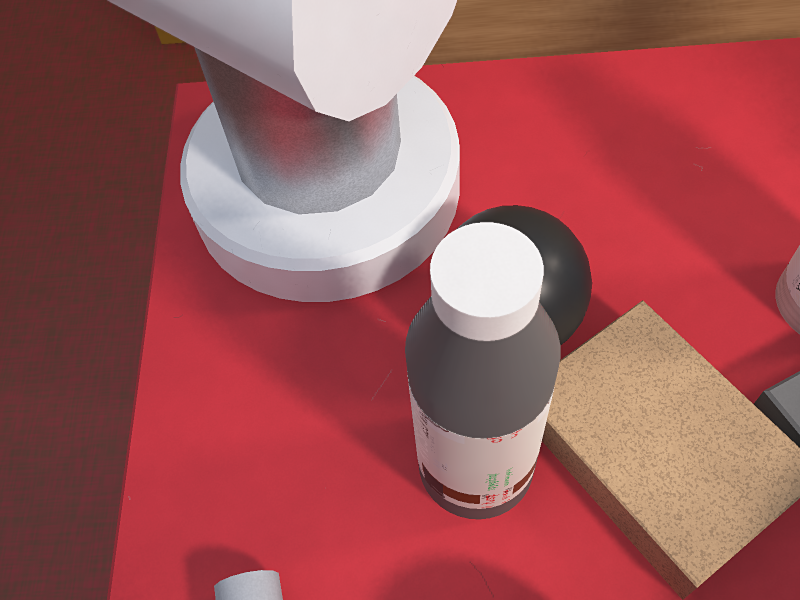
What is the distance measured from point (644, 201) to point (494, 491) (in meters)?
0.182

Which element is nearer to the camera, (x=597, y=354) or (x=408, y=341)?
(x=408, y=341)

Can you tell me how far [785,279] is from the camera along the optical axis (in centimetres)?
37.0

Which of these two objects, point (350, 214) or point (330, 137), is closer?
point (330, 137)

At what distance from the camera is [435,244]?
1.306ft

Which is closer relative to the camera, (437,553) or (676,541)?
(676,541)

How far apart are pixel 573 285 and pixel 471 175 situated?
0.120 m

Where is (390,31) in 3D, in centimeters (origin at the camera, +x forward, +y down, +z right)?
(29.0, -9.4, -0.3)

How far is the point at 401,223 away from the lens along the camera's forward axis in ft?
1.222

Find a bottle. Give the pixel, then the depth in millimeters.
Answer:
[481,370], 235 millimeters

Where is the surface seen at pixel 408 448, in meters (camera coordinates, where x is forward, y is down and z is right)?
(0.355, 0.064, 0.004)

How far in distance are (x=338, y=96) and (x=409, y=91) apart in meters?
0.137

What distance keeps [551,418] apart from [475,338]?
0.122m

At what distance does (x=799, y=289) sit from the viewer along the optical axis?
35.7 cm

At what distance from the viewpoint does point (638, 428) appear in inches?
12.92

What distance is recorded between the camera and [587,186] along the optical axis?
42.0 cm

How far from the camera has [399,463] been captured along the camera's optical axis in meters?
0.352

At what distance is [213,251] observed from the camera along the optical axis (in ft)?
1.292
